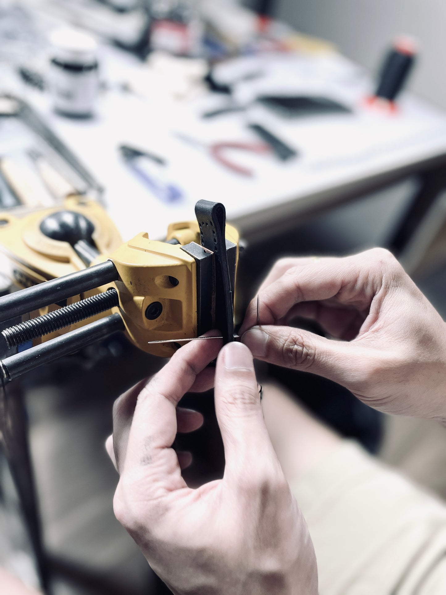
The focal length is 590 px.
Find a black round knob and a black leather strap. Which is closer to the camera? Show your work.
Black round knob: at (68, 227), depth: about 34.8 cm
Black leather strap: at (222, 275), depth: about 29.3 cm
Compare the depths: 29.3 < 34.8
Closer: black leather strap
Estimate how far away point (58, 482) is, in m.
0.52
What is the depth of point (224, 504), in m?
0.29
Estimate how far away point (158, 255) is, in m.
0.29
